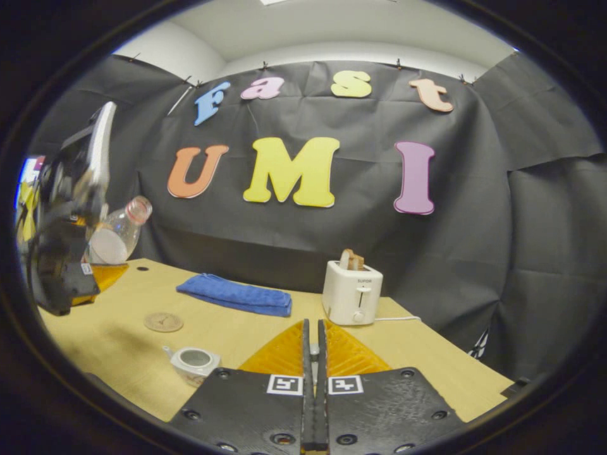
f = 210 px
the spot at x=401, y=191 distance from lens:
25 inches.
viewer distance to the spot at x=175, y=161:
33 inches.
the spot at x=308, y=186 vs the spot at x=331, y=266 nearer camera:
The spot at x=331, y=266.
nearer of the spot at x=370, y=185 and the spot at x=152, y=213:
The spot at x=370, y=185.
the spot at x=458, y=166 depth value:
22 inches.
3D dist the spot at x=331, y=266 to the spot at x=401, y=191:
15 inches.
